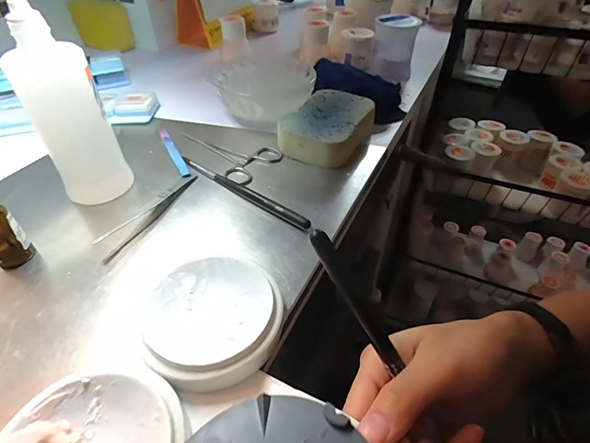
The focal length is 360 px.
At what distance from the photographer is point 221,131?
0.439 m

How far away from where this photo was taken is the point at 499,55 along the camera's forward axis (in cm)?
55.7

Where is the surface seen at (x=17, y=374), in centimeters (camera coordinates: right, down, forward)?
(-16.6, 9.1, 21.7)

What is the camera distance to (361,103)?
42.2cm

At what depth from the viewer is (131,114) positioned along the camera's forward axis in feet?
1.464

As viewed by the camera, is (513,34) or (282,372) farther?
(513,34)

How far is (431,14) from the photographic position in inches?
31.46

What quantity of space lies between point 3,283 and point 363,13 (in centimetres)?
60.9

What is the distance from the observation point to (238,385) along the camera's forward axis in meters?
0.211

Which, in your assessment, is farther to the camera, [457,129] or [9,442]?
[457,129]

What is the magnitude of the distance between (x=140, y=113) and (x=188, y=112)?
0.208 m

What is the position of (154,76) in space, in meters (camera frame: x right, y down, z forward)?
(-0.249, -0.257, 0.642)

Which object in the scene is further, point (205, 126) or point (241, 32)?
point (241, 32)

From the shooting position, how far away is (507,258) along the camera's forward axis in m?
0.862

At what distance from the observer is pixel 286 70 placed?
1.525 feet

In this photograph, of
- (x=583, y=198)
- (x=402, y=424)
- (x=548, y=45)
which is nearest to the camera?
(x=402, y=424)

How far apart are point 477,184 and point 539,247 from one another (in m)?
0.382

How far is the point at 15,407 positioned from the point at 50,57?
0.232 meters

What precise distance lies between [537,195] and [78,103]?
2.325 feet

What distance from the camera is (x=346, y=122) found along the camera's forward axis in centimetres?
38.5

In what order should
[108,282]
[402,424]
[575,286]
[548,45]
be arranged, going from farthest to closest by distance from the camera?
[575,286], [548,45], [108,282], [402,424]

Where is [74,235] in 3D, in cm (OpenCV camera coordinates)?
(-18.5, 1.2, 30.4)

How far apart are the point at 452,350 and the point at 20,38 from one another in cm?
33.9
